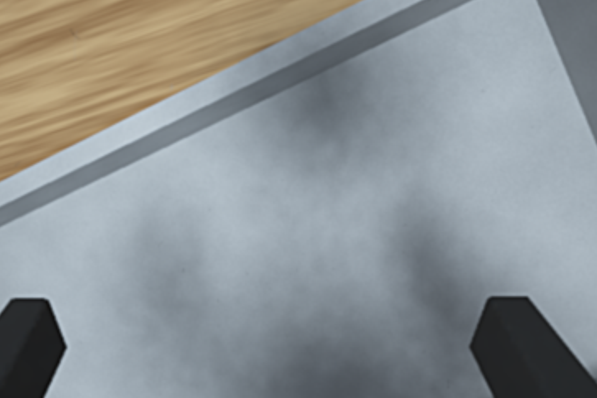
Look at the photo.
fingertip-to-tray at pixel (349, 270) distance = 85 millimetres.
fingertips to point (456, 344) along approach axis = 50 millimetres.
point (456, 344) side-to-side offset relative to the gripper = 68 millimetres to the right.
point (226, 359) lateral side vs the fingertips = Left.
